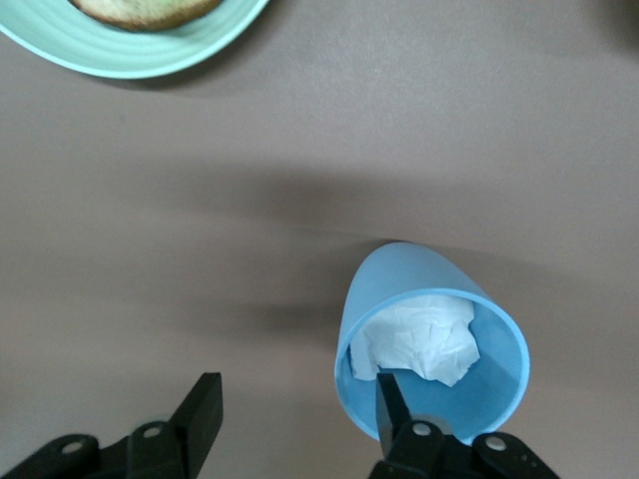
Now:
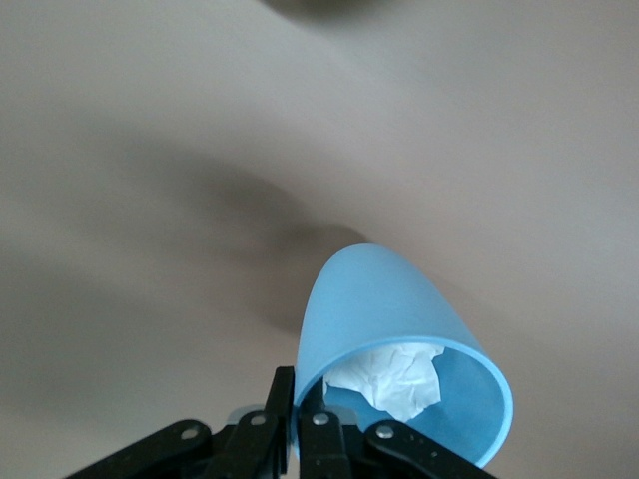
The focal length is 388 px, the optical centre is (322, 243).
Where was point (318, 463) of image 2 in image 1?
on the gripper
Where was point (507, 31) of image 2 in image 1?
out of view
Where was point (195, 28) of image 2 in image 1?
[610, 119]
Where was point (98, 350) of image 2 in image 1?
[534, 443]
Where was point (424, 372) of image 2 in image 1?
moved
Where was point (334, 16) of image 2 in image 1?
out of view
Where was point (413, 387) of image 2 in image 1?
moved
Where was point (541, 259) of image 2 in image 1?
out of view
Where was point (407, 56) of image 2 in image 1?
out of view
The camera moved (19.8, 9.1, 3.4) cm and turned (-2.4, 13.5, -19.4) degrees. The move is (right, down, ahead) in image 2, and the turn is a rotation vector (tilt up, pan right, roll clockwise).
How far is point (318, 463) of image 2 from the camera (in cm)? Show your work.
Same point in image 1: it moves with the camera, so can't triangulate
Estimated depth ≈ 9.0 cm
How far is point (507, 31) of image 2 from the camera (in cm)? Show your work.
Same point in image 1: out of view, so can't triangulate
Estimated depth ≈ 22.9 cm
